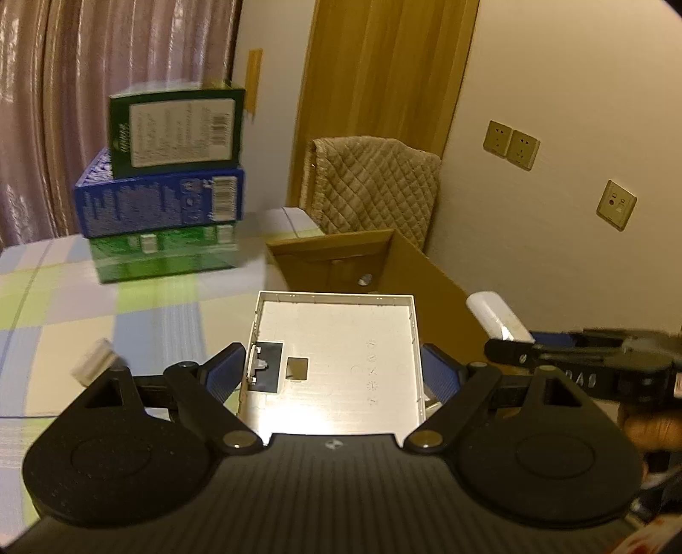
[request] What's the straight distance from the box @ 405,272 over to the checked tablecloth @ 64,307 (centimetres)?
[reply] ~58.0 centimeters
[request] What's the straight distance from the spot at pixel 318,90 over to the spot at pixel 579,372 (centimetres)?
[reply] ~70.6 centimeters
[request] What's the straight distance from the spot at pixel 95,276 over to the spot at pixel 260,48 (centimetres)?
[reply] ~80.4 centimeters
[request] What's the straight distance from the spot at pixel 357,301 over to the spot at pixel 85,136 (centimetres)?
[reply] ~147.3 centimeters
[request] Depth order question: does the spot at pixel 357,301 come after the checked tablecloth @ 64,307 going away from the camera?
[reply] no
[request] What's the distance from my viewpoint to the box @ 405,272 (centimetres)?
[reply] ~49.4 centimeters
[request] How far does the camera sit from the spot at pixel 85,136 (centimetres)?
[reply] ~96.8 centimeters
